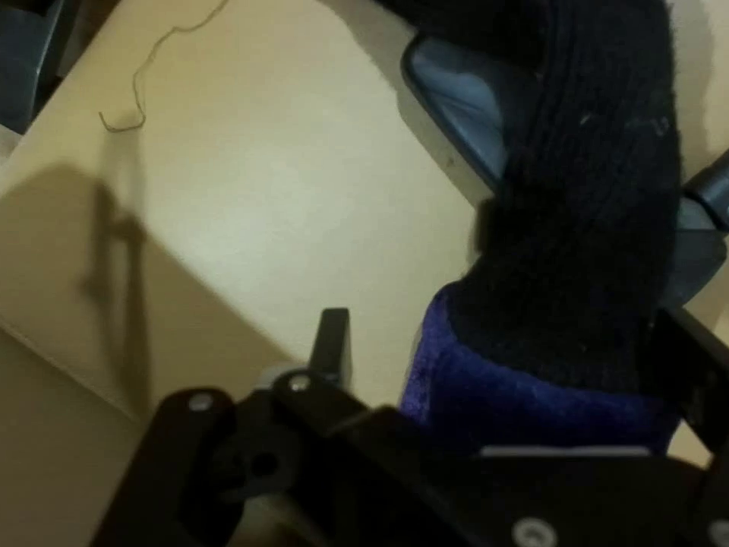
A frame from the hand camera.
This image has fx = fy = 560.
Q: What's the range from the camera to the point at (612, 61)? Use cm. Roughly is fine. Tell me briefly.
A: Depth: 15 cm.
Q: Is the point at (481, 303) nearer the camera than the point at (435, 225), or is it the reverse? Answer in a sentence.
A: The point at (481, 303) is closer.
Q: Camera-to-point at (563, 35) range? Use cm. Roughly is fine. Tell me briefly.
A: Depth: 15 cm.
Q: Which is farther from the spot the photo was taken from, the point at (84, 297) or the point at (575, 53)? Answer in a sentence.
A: The point at (84, 297) is the farther one.
